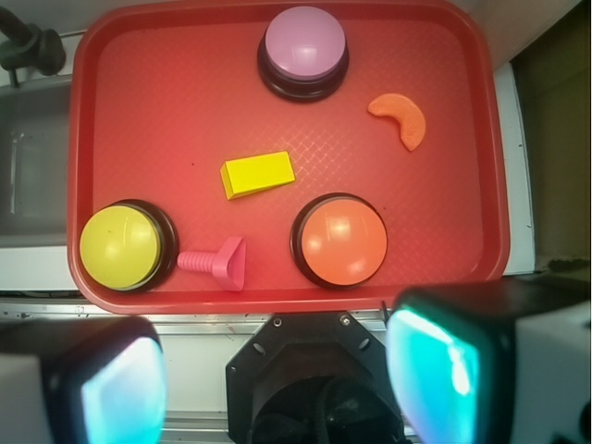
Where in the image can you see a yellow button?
(123,245)

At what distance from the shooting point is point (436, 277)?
0.30 meters

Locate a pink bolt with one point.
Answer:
(217, 261)

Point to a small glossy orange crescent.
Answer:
(401, 119)

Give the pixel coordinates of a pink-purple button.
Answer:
(304, 48)

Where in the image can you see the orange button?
(342, 240)

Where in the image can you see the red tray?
[166,101]
